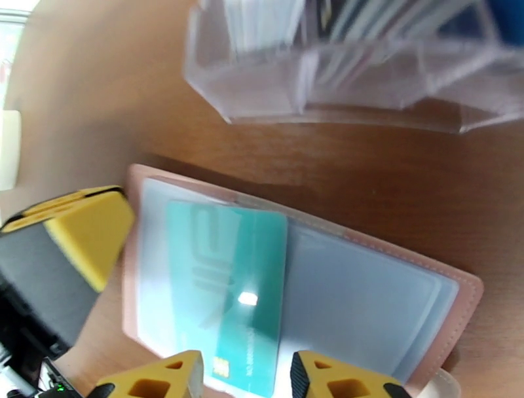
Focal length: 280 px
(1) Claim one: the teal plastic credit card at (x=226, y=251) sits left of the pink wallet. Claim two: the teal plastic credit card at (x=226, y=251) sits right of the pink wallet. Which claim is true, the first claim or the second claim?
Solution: the first claim
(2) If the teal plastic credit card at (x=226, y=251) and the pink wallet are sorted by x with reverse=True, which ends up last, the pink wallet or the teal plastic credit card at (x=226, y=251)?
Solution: the teal plastic credit card
